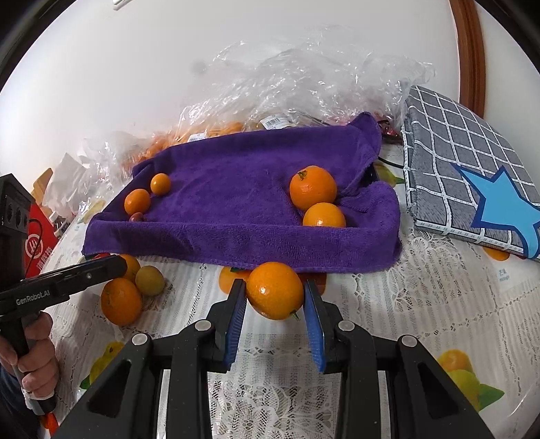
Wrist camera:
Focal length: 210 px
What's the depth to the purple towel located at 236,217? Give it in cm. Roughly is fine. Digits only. 21
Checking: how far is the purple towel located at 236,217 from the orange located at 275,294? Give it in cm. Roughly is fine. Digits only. 12
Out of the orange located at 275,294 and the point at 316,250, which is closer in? orange located at 275,294
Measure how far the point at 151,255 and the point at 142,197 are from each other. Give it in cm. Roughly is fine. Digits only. 10
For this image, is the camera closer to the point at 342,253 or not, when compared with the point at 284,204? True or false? True
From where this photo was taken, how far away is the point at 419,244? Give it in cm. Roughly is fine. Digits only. 15
